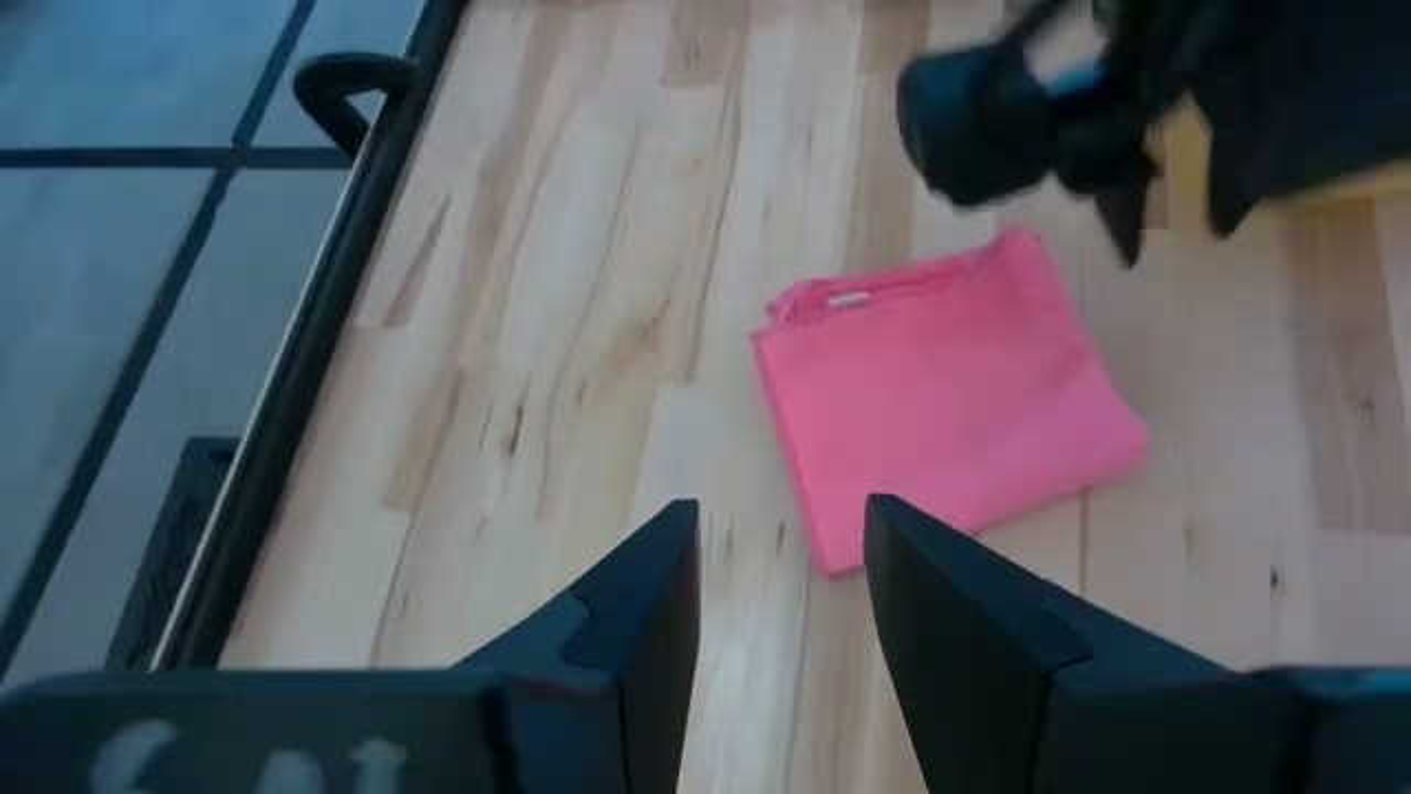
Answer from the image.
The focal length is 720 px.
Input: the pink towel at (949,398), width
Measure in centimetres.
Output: 15.7 centimetres
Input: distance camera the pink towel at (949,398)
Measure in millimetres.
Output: 352 millimetres from the camera.
